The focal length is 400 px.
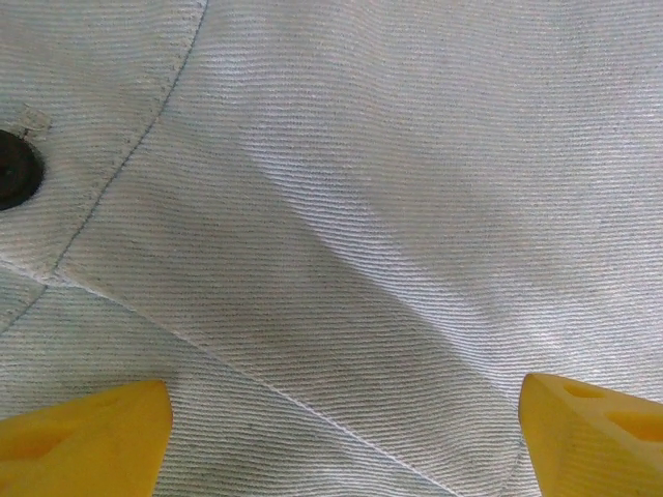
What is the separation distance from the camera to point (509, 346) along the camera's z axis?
132 mm

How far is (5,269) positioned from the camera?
93 mm

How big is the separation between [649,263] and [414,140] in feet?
0.34

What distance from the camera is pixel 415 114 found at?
0.403 feet

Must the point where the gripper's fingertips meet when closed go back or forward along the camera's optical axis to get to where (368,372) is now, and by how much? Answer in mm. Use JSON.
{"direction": "forward", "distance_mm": 26}

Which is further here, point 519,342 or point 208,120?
point 519,342

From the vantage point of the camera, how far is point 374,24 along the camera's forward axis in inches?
4.65

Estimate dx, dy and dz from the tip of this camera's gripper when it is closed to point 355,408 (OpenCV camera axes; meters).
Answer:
(0.004, 0.012, 0.023)

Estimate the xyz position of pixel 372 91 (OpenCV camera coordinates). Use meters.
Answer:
(0.011, -0.047, 0.119)

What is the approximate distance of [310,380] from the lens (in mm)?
113

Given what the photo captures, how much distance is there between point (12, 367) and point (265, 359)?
0.06m

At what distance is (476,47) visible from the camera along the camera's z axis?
4.98 inches

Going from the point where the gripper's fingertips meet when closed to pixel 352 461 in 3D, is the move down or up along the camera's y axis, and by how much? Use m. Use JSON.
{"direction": "down", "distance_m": 0.031}

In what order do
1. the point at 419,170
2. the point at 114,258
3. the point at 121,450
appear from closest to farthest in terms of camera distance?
the point at 121,450 → the point at 114,258 → the point at 419,170

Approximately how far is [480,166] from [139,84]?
0.332 feet

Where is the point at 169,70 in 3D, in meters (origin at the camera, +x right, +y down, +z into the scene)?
(-0.043, -0.046, 0.103)

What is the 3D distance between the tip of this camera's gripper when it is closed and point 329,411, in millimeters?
23

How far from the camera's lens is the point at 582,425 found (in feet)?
0.23

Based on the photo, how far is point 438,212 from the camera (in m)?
0.13

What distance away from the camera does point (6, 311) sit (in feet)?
0.31

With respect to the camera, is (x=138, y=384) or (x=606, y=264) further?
(x=606, y=264)

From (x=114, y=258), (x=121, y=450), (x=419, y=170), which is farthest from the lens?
(x=419, y=170)

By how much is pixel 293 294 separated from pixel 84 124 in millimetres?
68

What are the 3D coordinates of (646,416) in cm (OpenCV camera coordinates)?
(5.4, 2.9, 7.0)

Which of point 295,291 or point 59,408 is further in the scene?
point 295,291

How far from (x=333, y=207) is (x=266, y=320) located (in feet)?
0.12

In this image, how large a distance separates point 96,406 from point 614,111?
177 millimetres
